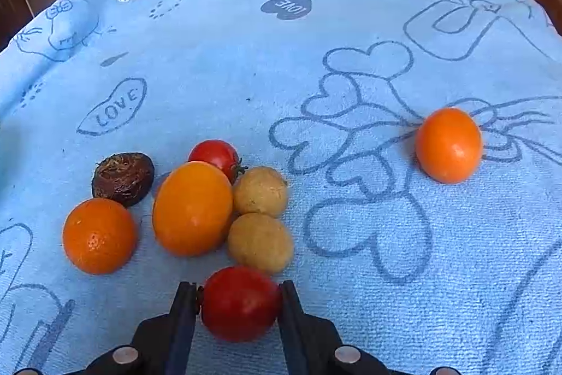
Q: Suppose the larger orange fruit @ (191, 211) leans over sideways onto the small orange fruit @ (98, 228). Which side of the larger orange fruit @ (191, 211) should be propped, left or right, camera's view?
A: Left.
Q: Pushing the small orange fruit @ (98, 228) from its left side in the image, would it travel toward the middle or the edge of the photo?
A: The middle.
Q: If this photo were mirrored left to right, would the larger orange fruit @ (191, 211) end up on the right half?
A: Yes.
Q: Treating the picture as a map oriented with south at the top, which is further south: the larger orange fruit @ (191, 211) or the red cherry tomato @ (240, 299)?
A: The larger orange fruit.
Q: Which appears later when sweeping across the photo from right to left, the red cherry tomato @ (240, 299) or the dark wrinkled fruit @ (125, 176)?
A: The dark wrinkled fruit.
